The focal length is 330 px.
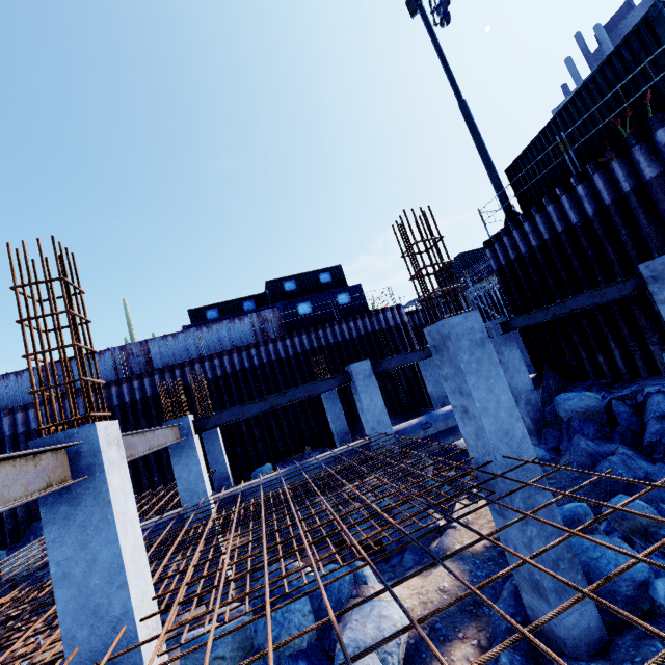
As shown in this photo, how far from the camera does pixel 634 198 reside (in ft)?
27.6

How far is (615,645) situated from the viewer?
4062 millimetres

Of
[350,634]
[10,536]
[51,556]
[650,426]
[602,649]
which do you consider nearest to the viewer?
[51,556]

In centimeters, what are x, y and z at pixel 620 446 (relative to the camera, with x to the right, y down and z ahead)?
(661, 261, 762)

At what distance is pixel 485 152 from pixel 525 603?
14.3 meters

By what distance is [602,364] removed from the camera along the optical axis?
10.2 metres

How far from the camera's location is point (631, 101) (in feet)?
29.3

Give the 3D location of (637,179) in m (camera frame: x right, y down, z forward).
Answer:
(7.66, -3.85, 8.35)

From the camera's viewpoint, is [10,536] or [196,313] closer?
[10,536]

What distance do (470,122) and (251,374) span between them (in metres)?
15.5

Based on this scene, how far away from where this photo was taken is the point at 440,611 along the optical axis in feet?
7.22

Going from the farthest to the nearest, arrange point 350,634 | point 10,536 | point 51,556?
point 10,536 → point 350,634 → point 51,556

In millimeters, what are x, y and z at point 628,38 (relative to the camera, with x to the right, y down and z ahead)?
(7640, -7587, 8594)

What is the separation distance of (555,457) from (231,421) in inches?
342

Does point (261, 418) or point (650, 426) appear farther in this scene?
point (261, 418)

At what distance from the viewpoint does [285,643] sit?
236cm

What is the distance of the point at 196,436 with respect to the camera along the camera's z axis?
338 inches

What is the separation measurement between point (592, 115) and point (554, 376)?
27.0 ft

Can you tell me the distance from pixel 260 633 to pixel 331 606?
1436mm

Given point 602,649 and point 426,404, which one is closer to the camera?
point 602,649

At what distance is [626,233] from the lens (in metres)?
8.77

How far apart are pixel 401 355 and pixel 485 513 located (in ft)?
15.3

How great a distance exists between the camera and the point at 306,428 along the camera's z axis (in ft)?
59.8
